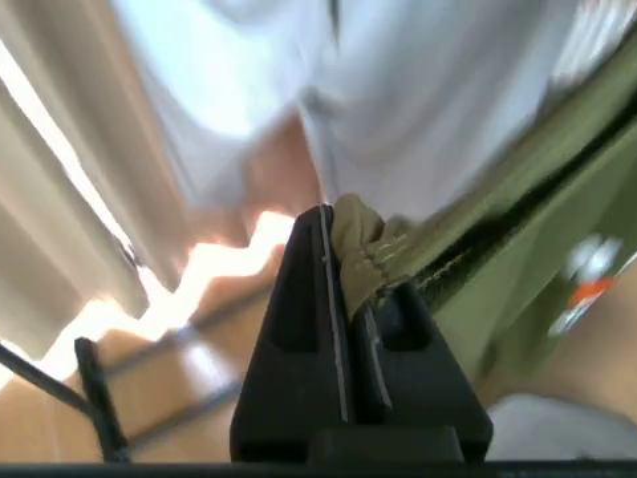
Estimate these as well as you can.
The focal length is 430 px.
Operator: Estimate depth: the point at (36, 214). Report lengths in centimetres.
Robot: 64.4 cm
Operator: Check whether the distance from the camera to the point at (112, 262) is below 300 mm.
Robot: no
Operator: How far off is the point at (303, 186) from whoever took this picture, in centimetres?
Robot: 91.2 cm
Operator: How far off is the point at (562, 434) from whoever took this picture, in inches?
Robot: 23.0 in
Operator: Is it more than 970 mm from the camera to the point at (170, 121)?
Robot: no
